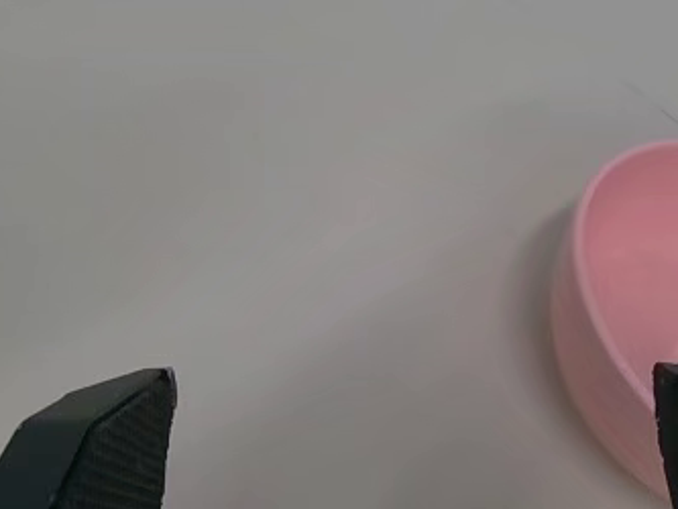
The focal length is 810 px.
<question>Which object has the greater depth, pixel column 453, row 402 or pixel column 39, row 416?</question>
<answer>pixel column 453, row 402</answer>
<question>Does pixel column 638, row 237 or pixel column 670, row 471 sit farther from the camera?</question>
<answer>pixel column 638, row 237</answer>
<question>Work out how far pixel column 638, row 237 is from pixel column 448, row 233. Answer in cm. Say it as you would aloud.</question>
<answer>seven centimetres</answer>
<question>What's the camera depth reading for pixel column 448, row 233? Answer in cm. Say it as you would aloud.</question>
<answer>twenty-nine centimetres</answer>
